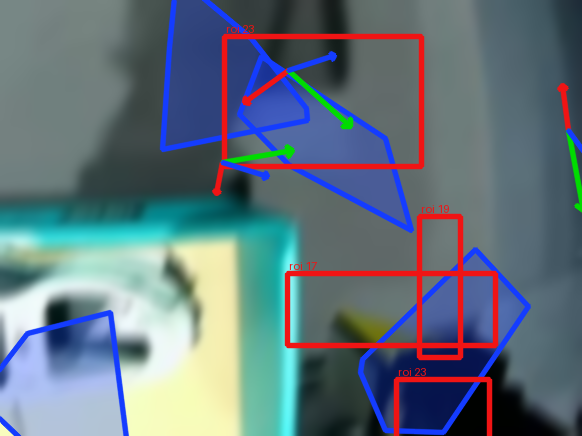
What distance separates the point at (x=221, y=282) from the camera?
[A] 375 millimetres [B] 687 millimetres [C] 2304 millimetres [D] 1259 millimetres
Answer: [A]
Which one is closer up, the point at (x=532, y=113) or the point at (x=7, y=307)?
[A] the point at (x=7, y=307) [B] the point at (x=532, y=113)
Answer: [A]
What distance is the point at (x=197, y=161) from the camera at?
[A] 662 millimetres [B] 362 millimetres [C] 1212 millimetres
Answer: [B]
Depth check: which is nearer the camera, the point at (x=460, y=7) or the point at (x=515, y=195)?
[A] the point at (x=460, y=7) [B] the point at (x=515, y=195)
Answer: [A]
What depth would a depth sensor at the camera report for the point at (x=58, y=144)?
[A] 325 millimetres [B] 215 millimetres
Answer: [A]
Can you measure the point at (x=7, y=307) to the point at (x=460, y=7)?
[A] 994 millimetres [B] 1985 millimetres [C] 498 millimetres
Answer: [C]
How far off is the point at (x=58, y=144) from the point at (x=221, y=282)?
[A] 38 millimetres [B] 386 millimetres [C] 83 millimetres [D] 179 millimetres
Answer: [D]
